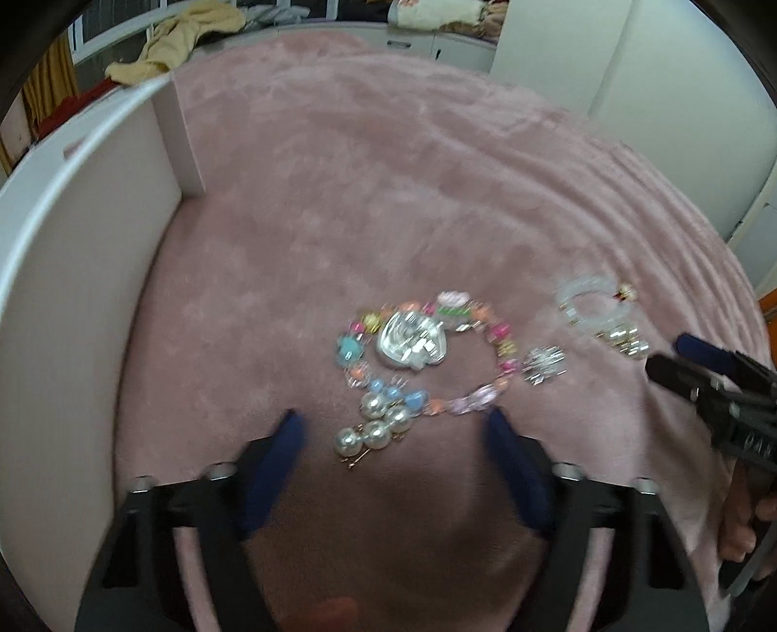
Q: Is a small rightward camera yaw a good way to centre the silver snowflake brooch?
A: yes
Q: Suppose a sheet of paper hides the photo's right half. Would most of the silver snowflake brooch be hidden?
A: yes
